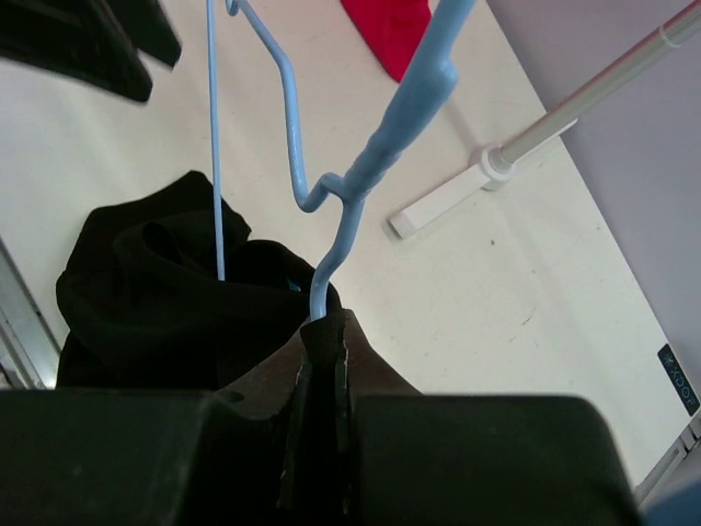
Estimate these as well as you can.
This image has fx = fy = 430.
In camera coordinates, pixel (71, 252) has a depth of 38 centimeters.
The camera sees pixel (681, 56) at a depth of 51 centimeters.
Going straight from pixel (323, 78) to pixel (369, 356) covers 50 centimeters.
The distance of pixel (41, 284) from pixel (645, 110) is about 72 centimeters.
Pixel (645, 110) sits 56 centimeters from the camera.
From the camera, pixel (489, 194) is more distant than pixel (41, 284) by 21 centimeters.
